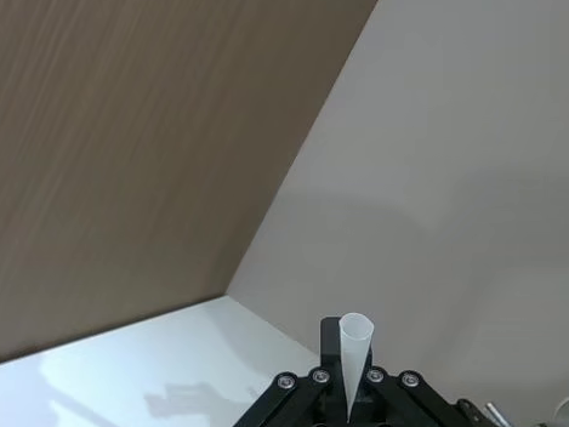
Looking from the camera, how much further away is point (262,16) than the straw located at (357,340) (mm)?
321 millimeters.
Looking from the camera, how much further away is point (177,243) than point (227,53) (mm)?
142 millimeters.
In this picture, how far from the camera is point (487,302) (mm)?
685 millimeters.
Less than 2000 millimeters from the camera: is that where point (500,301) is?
Yes.
